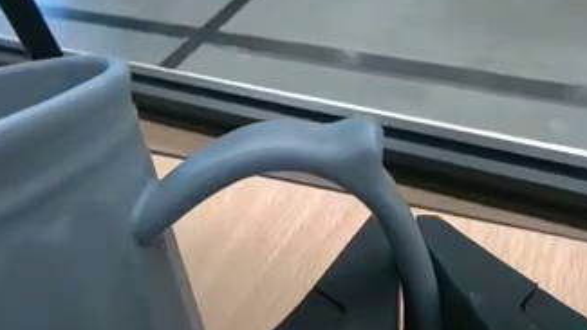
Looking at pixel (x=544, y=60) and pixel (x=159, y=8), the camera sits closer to pixel (x=544, y=60).
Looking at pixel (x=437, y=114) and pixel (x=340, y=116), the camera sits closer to pixel (x=340, y=116).
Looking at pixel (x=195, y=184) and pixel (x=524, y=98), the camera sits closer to pixel (x=195, y=184).
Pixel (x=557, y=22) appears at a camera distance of 1.73 metres.
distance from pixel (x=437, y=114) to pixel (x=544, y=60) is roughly 0.38 metres
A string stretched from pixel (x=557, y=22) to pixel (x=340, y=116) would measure 1.72 metres.
